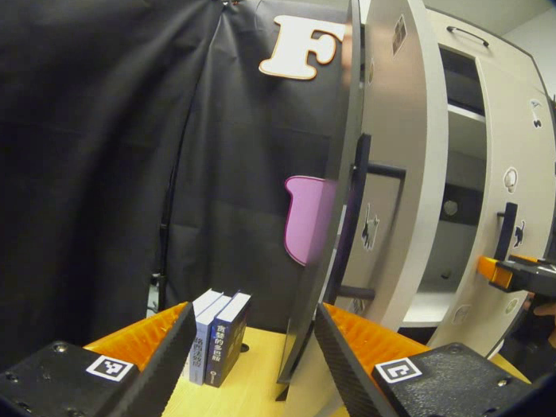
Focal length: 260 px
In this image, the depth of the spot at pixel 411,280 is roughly 13 cm.
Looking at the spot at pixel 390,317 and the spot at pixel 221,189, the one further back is the spot at pixel 221,189.
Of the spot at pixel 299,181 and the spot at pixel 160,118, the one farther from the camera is the spot at pixel 299,181.
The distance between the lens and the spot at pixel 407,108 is 16 cm.
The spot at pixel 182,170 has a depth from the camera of 70 cm.
